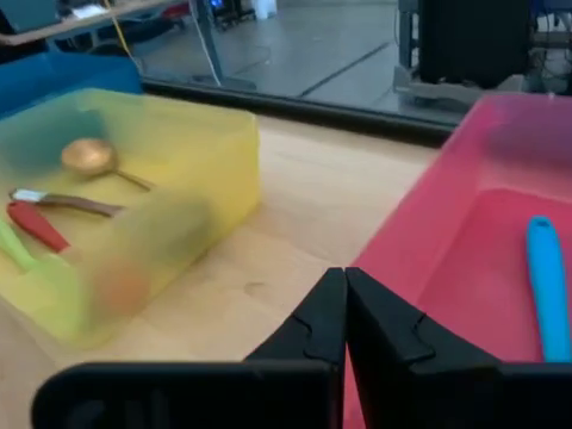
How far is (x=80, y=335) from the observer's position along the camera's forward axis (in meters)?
0.220

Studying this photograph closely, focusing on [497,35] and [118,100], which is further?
[497,35]

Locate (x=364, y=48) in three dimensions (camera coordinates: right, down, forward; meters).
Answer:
(0.720, -1.529, 3.487)

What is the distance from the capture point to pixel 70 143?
0.399 meters

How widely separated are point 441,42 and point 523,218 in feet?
7.145

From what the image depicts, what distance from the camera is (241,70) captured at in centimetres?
346.5

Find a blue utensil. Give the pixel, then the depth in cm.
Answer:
(547, 286), 18.6 cm

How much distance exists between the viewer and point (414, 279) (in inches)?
8.10

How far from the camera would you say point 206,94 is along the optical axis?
501 mm

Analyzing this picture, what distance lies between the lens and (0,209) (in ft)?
1.231

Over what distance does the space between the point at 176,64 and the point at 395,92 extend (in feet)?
6.968

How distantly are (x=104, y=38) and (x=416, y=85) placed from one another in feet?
7.982

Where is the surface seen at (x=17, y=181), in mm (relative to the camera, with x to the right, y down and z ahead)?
(-266, -32, 391)

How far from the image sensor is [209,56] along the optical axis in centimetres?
310.1

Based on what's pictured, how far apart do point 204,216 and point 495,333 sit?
185mm

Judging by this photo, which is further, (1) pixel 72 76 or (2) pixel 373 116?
(1) pixel 72 76

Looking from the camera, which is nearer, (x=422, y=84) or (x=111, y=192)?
(x=111, y=192)

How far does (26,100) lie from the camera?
58.3 cm
